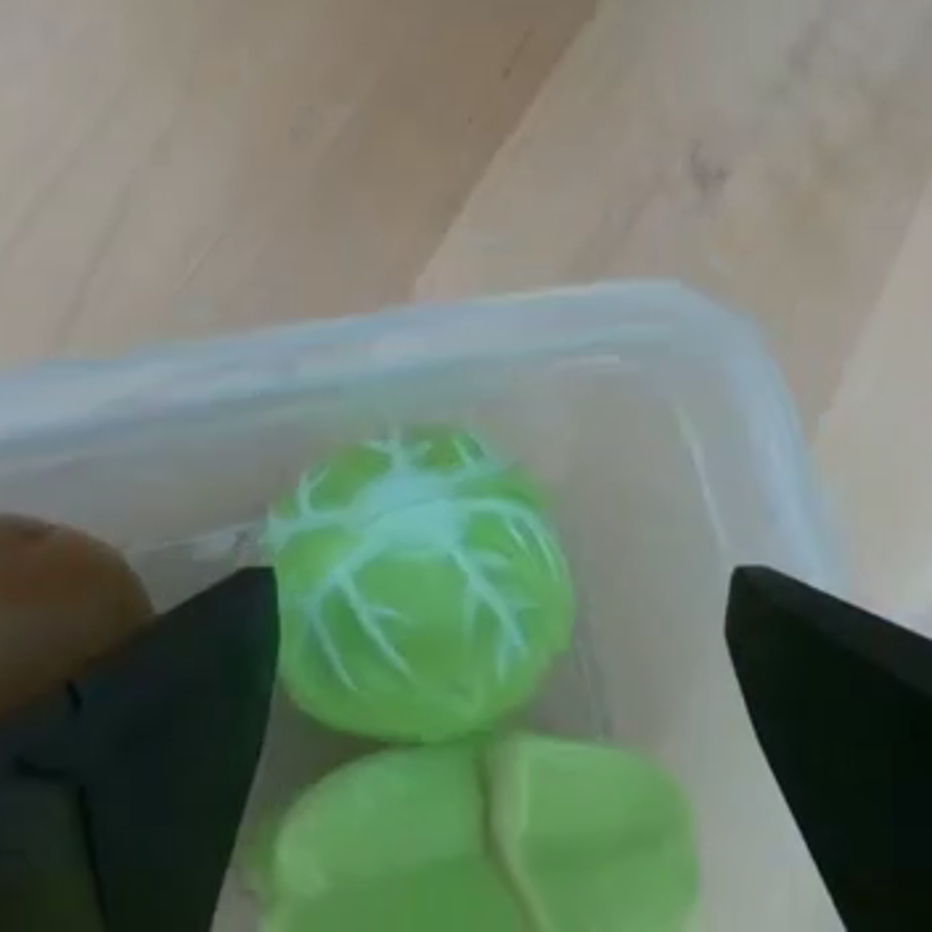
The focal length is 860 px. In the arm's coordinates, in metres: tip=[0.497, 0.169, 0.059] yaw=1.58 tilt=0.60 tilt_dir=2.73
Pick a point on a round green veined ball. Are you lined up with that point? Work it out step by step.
Round green veined ball: pixel (422, 586)
Going straight down, the gripper lands at: (480, 615)
Gap right in the picture ~ -0.008 m
Gap up in the picture ~ 0.004 m
Picture right, in the arm's axes = (cos(yaw), sin(yaw)) = (cos(1.58), sin(1.58)) = (-0.009, 1.000)
Picture up, in the arm's axes = (-sin(yaw), cos(yaw)) = (-1.000, -0.009)
Move = gap right * picture right + gap up * picture up = -0.008 * (-0.009, 1.000) + 0.004 * (-1.000, -0.009) = (-0.004, -0.008) m
Target = tip + move = (0.497, 0.169) + (-0.004, -0.008) = (0.493, 0.161) m
Length of the move = sqrt((-0.004)**2 + (-0.008)**2) = 0.009 m
Lined up (within 0.02 m)? 0.009 < 0.02, so yes
